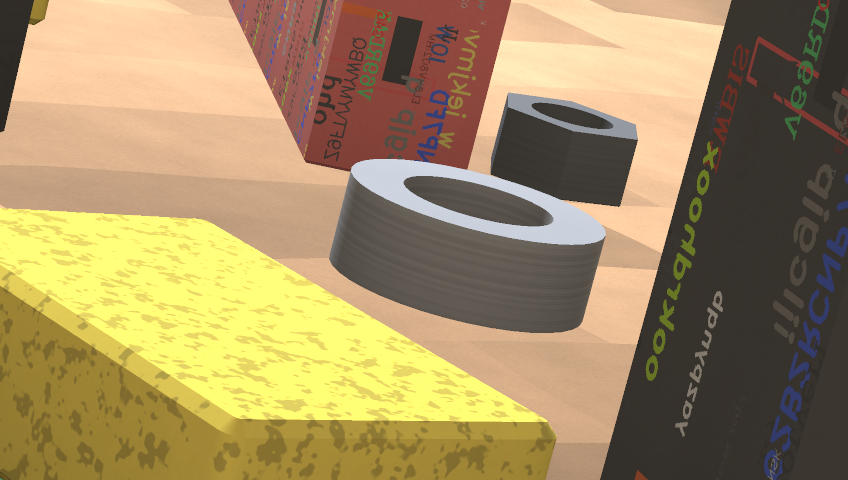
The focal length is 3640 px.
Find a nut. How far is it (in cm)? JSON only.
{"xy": [564, 149], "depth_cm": 85.9}
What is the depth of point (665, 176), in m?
0.920
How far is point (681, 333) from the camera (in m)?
0.583
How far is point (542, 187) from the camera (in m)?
0.862
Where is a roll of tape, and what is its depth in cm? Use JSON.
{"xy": [466, 246], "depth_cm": 72.5}
